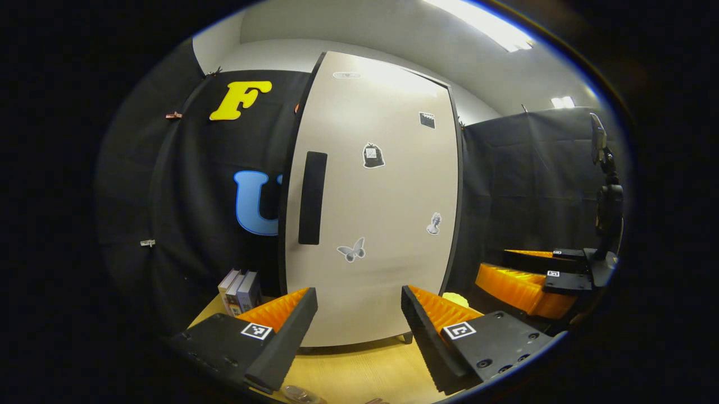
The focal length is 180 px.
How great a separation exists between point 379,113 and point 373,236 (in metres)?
0.293

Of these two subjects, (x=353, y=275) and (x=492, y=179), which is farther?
(x=492, y=179)

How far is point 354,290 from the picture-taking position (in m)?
0.332

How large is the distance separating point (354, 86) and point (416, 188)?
11.69 inches

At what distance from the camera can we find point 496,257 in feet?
2.838

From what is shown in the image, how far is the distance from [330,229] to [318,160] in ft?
0.469

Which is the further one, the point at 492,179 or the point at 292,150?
the point at 492,179

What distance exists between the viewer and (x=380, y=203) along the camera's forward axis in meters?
0.340

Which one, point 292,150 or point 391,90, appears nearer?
point 292,150

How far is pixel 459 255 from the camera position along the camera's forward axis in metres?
1.061

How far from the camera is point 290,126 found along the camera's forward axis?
756mm

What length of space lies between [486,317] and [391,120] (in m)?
0.398

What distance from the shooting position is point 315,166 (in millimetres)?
307

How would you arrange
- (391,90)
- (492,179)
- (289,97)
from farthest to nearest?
1. (492,179)
2. (289,97)
3. (391,90)

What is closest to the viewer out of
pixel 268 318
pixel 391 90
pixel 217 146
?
pixel 268 318

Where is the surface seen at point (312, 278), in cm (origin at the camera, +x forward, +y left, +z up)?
(31.1, 8.8, -16.2)

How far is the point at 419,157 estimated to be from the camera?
1.186 feet

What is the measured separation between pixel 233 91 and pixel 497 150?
1783mm

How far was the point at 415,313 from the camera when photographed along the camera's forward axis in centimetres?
9.6

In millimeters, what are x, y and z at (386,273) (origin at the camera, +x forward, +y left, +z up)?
(349, -59, -166)

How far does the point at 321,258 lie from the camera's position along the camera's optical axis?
0.315 m

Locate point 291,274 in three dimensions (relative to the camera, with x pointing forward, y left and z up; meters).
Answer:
(0.302, 0.126, -0.152)

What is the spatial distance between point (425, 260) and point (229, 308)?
1.849 feet
